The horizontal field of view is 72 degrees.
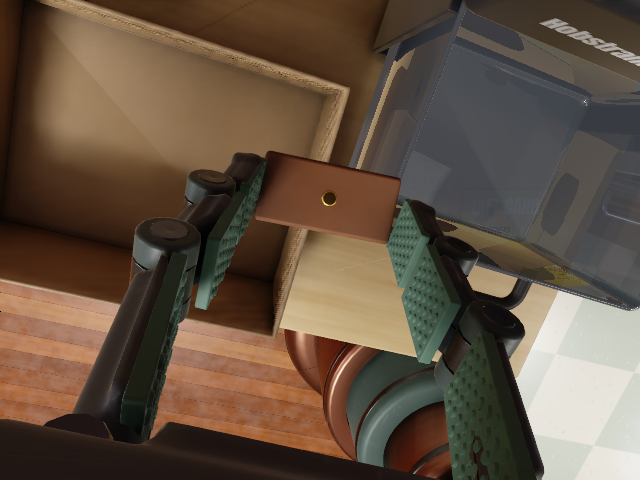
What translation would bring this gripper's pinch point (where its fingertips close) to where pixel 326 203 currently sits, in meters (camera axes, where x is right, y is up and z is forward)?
(-0.001, 0.010, 0.016)

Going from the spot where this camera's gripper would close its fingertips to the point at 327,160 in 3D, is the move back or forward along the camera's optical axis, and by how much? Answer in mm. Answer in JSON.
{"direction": "forward", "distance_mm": 112}

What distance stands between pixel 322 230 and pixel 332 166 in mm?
28

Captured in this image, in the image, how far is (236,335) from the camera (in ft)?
4.29

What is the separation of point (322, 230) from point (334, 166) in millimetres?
28

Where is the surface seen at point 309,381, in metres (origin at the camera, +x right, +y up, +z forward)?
(-0.028, -0.374, 1.159)

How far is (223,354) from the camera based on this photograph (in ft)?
4.33

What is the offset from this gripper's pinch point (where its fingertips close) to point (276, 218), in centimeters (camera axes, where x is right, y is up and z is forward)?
(-2.2, 0.3, 1.7)

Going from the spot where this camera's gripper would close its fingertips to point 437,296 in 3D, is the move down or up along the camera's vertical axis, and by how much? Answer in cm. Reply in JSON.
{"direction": "down", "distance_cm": 2.3}

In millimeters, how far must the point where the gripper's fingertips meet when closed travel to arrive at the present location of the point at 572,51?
137

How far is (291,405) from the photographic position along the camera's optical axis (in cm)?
139.7

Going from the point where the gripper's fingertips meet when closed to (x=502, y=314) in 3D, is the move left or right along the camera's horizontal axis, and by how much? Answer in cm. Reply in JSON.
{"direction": "right", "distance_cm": 4.6}

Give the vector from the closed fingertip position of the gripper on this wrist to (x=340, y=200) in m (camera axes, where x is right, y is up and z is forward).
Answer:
(0.005, 0.011, 0.019)

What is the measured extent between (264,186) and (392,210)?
0.06m

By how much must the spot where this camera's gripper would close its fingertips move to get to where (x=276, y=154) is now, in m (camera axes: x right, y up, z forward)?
(-0.022, 0.030, 0.015)

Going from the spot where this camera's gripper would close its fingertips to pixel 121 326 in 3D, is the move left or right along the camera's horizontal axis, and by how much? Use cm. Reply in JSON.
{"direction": "left", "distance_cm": 4.3}

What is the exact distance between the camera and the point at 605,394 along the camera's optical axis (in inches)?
59.49

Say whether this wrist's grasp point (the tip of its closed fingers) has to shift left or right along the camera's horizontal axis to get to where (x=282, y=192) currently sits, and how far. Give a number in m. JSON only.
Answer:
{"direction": "left", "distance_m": 0.019}

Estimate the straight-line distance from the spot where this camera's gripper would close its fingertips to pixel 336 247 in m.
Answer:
0.24

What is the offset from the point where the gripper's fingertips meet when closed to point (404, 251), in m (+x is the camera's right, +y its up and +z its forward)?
(0.029, -0.010, 0.000)
